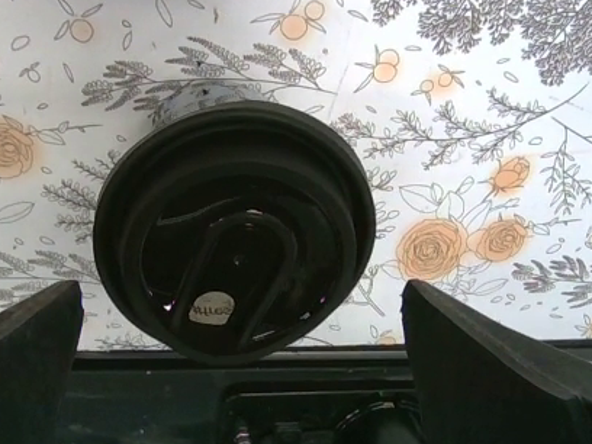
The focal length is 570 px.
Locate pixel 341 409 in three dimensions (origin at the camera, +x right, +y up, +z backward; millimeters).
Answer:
(27, -115, -351)

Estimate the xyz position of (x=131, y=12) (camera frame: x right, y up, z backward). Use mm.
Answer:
(-68, 86, -229)

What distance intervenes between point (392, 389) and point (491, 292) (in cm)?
8.3

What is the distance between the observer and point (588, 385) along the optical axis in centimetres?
8.5

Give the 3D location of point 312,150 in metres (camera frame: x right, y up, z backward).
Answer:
(0.005, 0.021, -0.166)

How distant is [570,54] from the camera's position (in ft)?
0.922

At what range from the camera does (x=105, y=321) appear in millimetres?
295

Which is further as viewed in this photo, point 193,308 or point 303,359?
point 303,359

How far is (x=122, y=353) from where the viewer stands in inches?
12.15

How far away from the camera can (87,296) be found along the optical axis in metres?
0.286

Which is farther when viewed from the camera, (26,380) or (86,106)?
(86,106)

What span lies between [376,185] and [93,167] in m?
0.138

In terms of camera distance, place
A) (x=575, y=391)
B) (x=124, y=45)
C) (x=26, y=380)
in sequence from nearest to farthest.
(x=575, y=391)
(x=26, y=380)
(x=124, y=45)

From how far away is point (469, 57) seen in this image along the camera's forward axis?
0.270 meters

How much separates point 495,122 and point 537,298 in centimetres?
12.1

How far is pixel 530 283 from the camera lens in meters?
0.344

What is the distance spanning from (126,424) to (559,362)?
294 millimetres

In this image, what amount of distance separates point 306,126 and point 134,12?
0.112m

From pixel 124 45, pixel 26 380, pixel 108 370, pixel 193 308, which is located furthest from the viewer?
pixel 108 370

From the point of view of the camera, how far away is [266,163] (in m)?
0.158

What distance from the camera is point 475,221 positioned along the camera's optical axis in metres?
0.315

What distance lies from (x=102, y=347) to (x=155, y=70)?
15.3cm

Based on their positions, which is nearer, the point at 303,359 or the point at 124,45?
the point at 124,45
